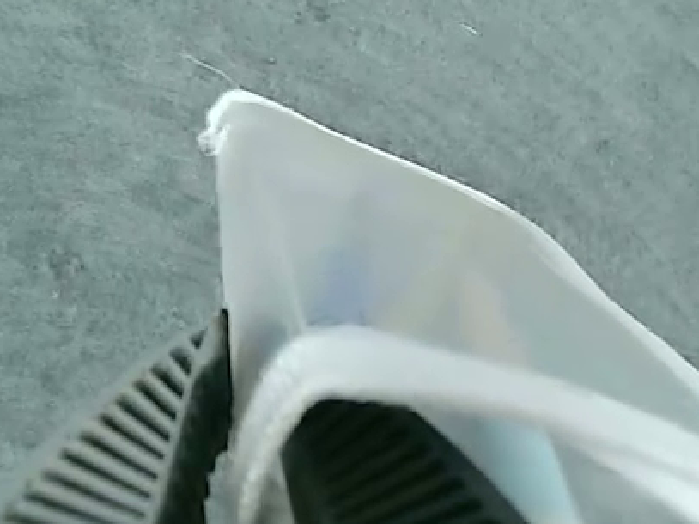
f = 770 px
[request] How far from the camera would you say the spot at (483, 78) is?
[a] 7 in
[b] 12 in
[reply] b
[request] distance the spot at (126, 435) and the spot at (607, 208)
[a] 21 in
[b] 10 in
[reply] b
[request] How far is the spot at (126, 435) from me, looking through this camera?
[a] 8 in
[b] 4 in
[reply] b
[request] How far is the spot at (42, 146) away from the spot at (110, 365)?
[a] 3 in
[b] 2 in
[c] 6 in
[reply] a
[request] What distance separates the spot at (196, 354) from the camera?
[a] 5 in
[b] 2 in
[c] 3 in
[d] 1 in
[reply] a
